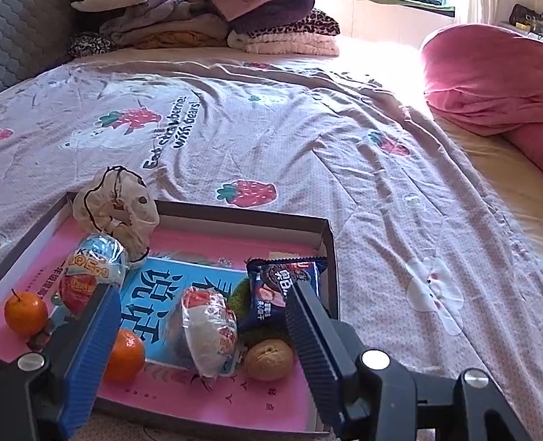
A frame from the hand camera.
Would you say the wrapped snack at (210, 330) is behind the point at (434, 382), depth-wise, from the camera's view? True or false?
true

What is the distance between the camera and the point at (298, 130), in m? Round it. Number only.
0.59

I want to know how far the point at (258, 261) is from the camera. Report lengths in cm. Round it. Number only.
30

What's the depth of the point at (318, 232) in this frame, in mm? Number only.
375

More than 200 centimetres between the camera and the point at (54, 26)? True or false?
false

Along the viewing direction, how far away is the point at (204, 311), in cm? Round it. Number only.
24

